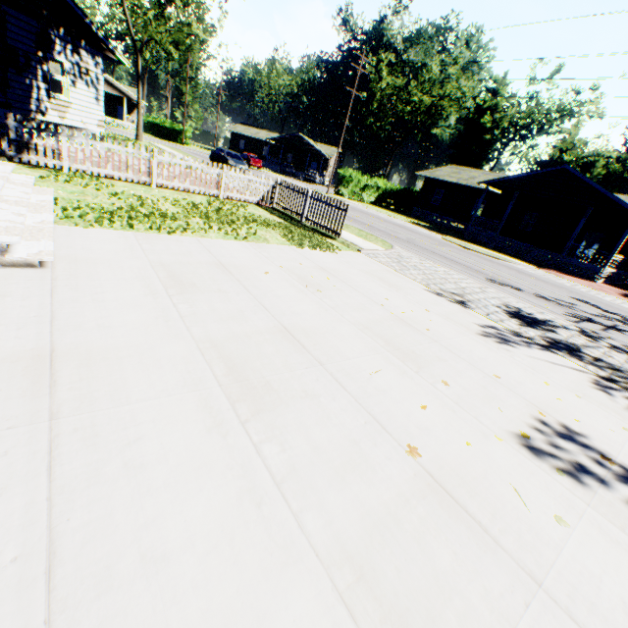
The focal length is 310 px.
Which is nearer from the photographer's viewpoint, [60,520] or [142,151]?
[60,520]

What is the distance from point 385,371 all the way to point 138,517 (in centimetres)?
296

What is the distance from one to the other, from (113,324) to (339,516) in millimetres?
3001

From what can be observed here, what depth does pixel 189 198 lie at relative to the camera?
11297 millimetres

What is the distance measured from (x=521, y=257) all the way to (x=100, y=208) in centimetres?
2764

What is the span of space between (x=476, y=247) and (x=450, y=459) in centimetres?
2177

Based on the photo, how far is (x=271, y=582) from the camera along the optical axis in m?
1.73

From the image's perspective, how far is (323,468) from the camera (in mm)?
2475

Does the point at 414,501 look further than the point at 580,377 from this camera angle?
No

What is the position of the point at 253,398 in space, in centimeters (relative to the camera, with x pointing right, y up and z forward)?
(-57, -80, 297)

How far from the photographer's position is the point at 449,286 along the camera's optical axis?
916cm

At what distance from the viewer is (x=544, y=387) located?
481 cm

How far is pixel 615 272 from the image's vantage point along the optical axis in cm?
2378

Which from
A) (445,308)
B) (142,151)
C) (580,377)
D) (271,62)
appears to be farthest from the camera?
(271,62)

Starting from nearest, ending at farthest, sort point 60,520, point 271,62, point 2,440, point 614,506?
point 60,520 → point 2,440 → point 614,506 → point 271,62

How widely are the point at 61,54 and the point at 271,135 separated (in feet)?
174

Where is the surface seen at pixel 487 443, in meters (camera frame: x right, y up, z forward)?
(1.80, -1.34, 3.27)

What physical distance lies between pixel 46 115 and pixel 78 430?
18.4m

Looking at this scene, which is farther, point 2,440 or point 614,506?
point 614,506

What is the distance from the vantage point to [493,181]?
25531 mm

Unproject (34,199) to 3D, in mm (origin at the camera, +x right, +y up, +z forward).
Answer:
(-5425, 2221, 6102)

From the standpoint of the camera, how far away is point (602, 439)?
12.8 feet

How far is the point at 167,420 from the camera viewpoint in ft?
8.22
